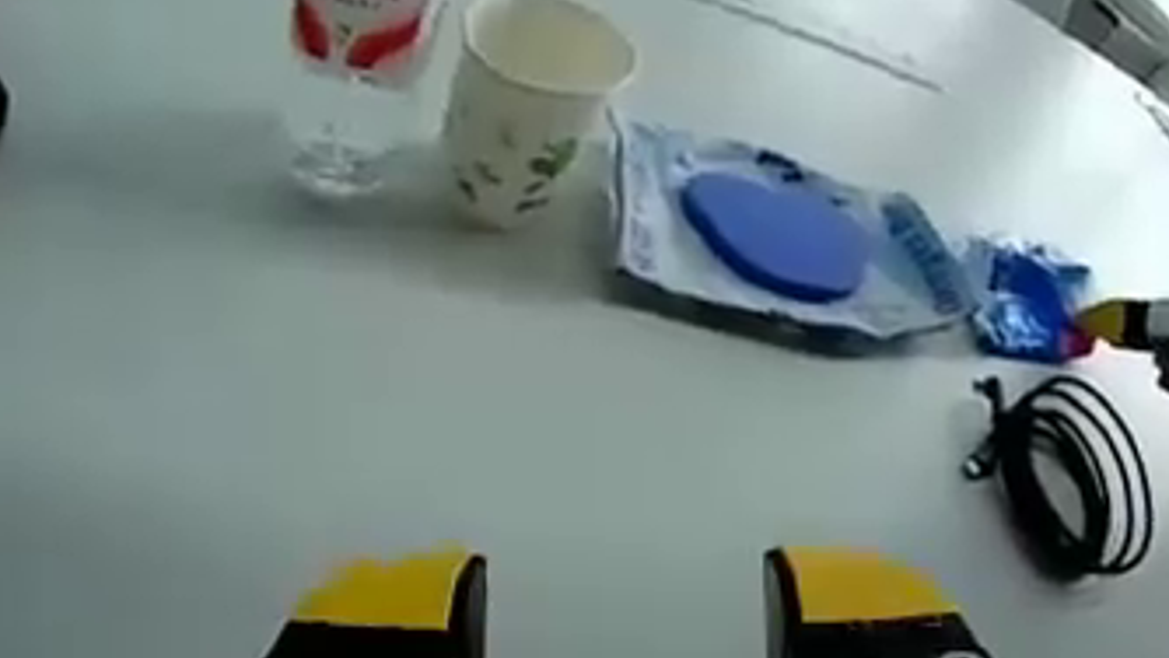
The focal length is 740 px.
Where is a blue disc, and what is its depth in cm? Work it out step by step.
Location: (789, 239)
Edge pixels: (683, 187), (862, 277)
Span in the image = √((862 - 683)² + (277 - 187)²) = 200 px
Actual span ≈ 10.2 cm
Depth = focal length × actual span / span in the image = 740 × 10.2 / 200 = 37.7 cm
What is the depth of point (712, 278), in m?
0.325
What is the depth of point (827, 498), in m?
0.273
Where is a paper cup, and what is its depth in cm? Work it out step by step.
Location: (547, 61)
Edge pixels: (455, 194), (573, 4)
Span in the image = √((573 - 455)² + (194 - 4)²) = 224 px
Actual span ≈ 9.2 cm
Depth = focal length × actual span / span in the image = 740 × 9.2 / 224 = 30.4 cm
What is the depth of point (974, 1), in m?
1.066
